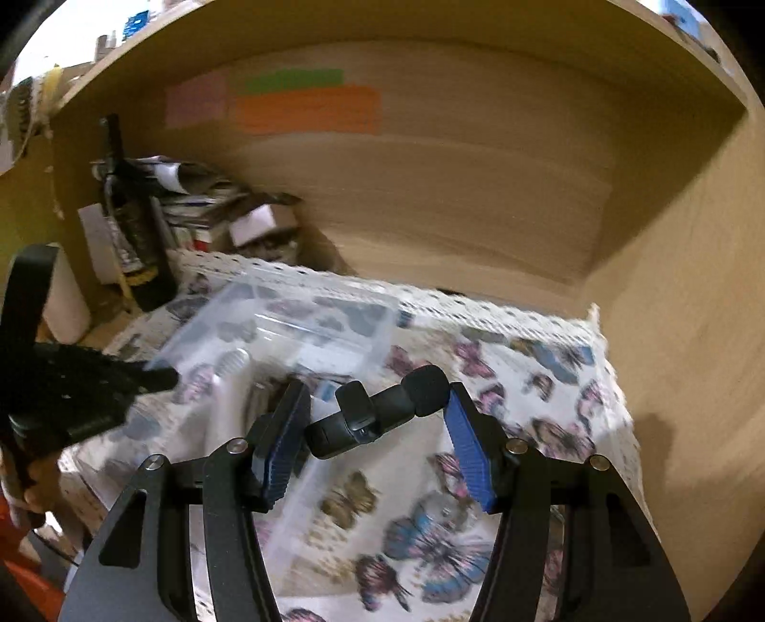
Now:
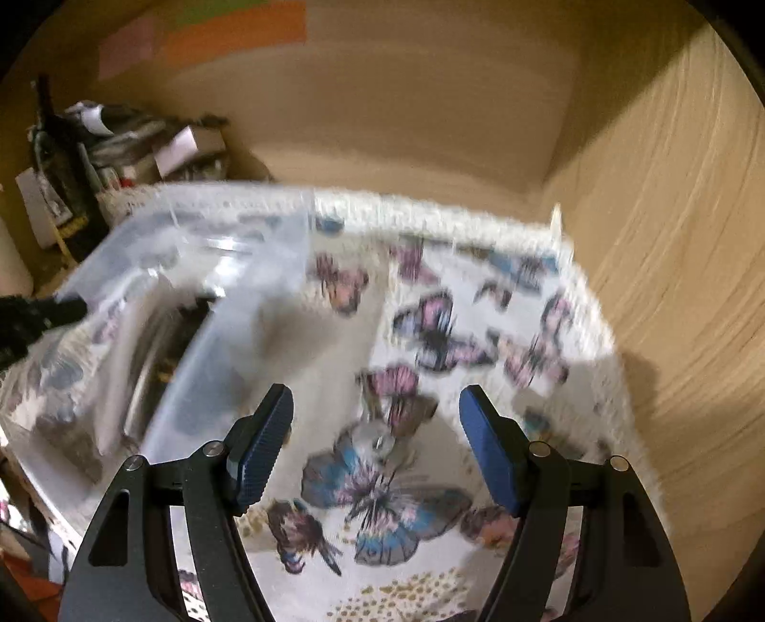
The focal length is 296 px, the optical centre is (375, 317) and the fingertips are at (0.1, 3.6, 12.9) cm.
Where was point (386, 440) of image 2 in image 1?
[453, 508]
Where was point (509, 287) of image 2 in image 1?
[552, 376]
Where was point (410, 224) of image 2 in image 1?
[470, 318]
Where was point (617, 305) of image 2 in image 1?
[639, 397]
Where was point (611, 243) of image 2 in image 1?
[638, 342]
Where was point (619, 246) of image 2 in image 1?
[645, 346]
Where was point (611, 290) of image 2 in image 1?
[635, 385]
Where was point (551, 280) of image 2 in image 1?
[588, 369]
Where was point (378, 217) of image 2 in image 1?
[443, 311]
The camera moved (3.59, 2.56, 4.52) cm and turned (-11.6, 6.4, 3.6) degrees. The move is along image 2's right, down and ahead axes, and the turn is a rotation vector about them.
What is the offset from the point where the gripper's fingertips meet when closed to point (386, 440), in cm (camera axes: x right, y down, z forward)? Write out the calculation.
Match in image 1: (453, 508)
Lens distortion: too large to triangulate
Estimated depth ≈ 16.7 cm
Right of the camera ≈ 0.7 cm
Down from the camera ≈ 7.4 cm
From the fingertips = (right, down, depth) − fingertips = (0.7, 7.4, 16.7) − (0.1, 3.6, 12.9) = (0.6, 3.8, 3.8) cm
Is that point where the fingertips would close? no
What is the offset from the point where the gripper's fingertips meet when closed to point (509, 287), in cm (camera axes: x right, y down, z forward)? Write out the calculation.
Match in image 1: (552, 376)
Lens distortion: too large to triangulate
Estimated depth ≈ 26.1 cm
Right of the camera ≈ 12.8 cm
Down from the camera ≈ -2.9 cm
From the fingertips = (right, down, depth) − fingertips = (12.8, -2.9, 26.1) − (0.1, 3.6, 12.9) = (12.7, -6.5, 13.2) cm
Is that point where the fingertips would close? no
